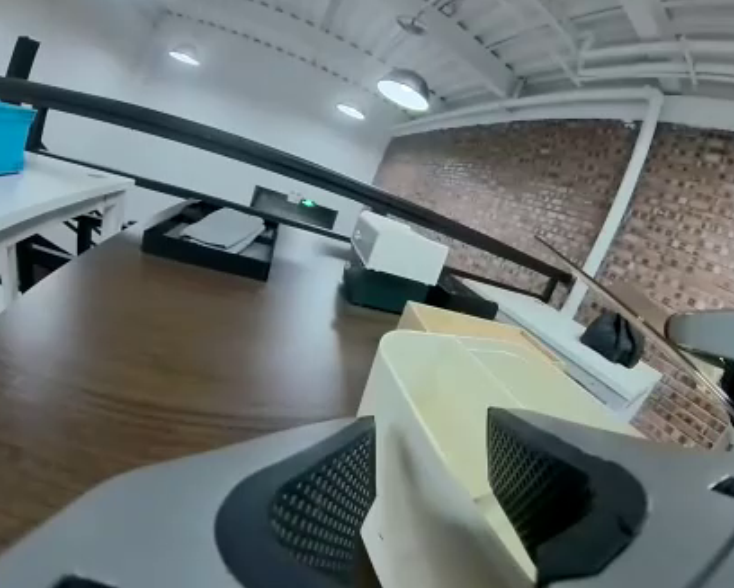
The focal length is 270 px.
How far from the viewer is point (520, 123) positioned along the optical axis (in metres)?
2.401

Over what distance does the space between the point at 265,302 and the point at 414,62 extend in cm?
451.9

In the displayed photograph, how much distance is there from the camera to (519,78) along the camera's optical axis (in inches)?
93.74

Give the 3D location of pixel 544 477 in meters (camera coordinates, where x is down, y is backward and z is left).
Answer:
(0.062, -0.067, -0.053)

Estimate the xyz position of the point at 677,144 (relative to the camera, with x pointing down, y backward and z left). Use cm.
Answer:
(-104.3, -92.2, -207.2)

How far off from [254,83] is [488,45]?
159.75 inches

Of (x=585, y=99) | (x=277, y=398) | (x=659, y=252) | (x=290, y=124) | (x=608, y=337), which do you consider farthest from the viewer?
(x=290, y=124)

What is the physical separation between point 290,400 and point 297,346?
0.318 ft

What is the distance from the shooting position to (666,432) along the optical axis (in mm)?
965

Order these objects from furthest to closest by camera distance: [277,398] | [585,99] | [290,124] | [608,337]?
[290,124] → [585,99] → [608,337] → [277,398]

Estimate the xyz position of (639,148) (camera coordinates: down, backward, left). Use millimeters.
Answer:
(-1045, -1133, -1866)

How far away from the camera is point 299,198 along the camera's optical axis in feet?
18.597

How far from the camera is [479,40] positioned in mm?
2123

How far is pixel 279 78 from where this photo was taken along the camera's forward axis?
13.780ft

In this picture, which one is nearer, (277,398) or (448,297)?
(277,398)

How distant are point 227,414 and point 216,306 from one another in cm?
19.0

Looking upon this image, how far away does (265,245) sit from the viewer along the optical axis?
640 millimetres

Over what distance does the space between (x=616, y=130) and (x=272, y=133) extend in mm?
5295

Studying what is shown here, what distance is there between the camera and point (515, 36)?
1.777 m

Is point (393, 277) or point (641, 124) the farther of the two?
point (641, 124)

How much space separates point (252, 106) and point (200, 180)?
5.234 feet

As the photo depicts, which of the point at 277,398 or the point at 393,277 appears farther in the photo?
the point at 393,277

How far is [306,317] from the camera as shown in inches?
17.10
